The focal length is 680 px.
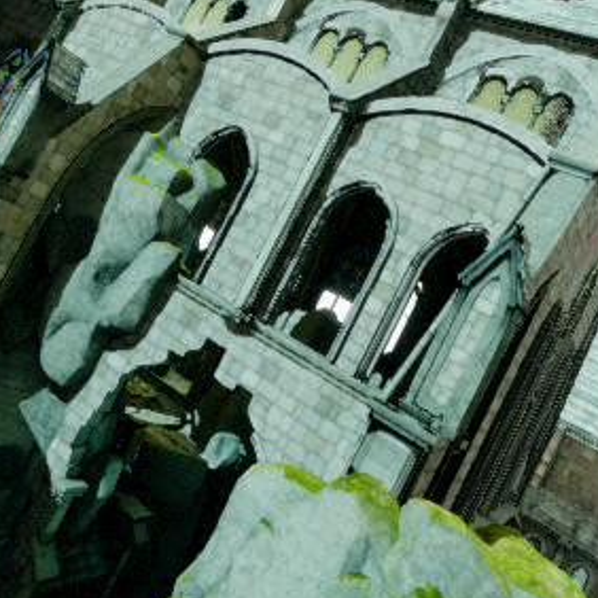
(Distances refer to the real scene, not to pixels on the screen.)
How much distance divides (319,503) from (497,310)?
13.4 ft

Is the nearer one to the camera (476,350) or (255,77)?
(476,350)

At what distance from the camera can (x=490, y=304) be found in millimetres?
11217

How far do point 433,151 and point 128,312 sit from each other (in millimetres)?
9121

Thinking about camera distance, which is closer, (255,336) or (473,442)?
(473,442)

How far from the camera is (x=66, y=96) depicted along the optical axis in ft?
54.1

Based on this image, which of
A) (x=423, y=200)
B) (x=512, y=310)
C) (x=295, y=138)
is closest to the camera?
(x=512, y=310)

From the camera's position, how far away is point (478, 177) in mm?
16405

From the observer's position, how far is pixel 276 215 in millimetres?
18323

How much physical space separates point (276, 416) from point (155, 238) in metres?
5.83

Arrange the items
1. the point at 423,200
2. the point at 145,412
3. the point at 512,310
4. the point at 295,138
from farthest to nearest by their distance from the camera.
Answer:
the point at 145,412, the point at 295,138, the point at 423,200, the point at 512,310

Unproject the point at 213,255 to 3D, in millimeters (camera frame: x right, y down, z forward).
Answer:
(-2422, -1288, 18735)

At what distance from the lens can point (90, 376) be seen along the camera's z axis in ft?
63.9

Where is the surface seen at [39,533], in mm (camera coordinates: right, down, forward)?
(-7194, 6293, 19306)

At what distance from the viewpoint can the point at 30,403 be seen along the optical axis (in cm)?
1944

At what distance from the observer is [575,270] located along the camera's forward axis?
18.6 m

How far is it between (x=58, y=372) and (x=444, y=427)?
11971 millimetres

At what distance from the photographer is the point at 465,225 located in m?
16.2

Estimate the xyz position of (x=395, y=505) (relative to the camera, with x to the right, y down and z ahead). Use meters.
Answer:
(1.43, 3.07, 11.10)

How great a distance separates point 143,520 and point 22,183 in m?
12.8

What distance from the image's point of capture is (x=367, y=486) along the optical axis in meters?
10.9

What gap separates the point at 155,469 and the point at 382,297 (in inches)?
599

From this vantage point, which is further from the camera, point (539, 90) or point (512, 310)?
point (539, 90)
